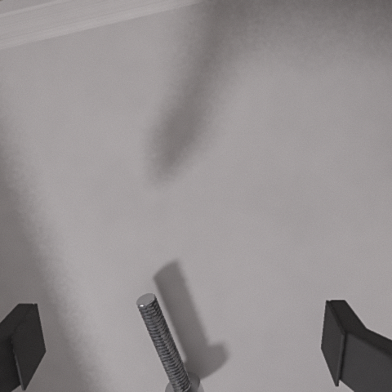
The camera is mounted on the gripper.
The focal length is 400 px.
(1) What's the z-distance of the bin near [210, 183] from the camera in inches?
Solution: 7 in.
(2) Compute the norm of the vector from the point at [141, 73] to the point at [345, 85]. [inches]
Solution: 3 in.
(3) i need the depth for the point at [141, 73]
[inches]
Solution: 6 in.
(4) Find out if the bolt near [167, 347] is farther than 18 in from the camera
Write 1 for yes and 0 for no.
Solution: 0
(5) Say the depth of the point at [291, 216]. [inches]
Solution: 7 in.
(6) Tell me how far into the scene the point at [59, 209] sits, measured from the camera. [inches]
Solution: 7 in.
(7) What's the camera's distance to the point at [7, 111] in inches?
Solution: 7 in.
